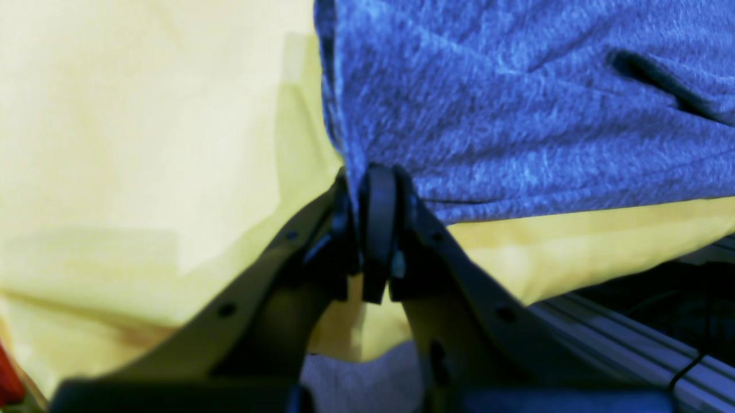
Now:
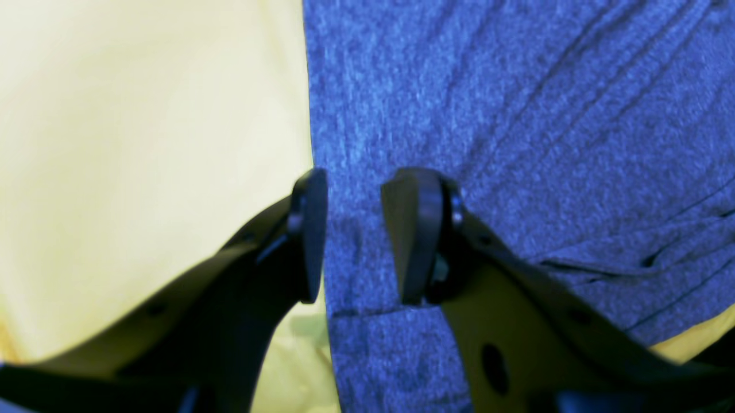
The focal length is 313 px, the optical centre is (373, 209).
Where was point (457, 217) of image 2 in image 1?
on the gripper
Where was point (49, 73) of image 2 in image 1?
out of view
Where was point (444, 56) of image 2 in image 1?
out of view
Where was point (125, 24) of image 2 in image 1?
out of view
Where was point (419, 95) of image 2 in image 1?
out of view
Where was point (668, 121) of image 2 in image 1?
out of view
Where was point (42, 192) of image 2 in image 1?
out of view
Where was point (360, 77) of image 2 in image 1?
out of view
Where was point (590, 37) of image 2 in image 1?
out of view
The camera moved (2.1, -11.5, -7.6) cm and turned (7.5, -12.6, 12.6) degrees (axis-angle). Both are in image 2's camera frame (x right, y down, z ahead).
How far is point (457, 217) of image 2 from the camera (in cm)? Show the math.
In image 1: it moves with the camera, so can't triangulate
Depth ≈ 8.5 cm
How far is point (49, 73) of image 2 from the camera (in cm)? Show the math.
In image 1: out of view, so can't triangulate
Depth ≈ 16.4 cm
